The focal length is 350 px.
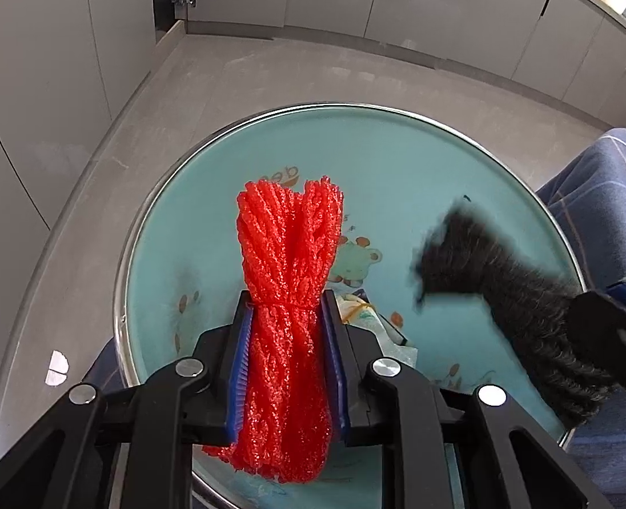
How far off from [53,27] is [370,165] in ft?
2.304

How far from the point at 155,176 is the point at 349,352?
36.19 inches

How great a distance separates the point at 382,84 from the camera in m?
1.350

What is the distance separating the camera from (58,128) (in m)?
0.591

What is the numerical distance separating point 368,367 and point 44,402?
0.760 meters

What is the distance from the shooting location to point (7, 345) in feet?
1.662

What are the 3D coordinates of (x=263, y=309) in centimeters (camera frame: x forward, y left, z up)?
(10.8, 1.5, -1.7)

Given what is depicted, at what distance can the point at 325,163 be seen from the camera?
22.1cm

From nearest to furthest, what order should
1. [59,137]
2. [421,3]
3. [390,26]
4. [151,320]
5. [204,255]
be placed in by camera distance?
1. [151,320]
2. [204,255]
3. [59,137]
4. [421,3]
5. [390,26]

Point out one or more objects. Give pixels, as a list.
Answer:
- red foam net sleeve (288, 274)
- tray (484, 344)
- grey sleeve (490, 274)

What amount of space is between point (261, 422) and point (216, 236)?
12.9cm

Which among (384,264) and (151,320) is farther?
(384,264)

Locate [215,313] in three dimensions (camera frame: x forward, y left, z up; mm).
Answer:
(228, 65, -41)

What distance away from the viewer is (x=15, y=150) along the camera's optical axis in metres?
0.460

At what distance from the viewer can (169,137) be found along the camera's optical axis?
0.960 metres

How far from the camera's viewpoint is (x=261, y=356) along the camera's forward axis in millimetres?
100

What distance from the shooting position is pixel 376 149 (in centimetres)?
21.4
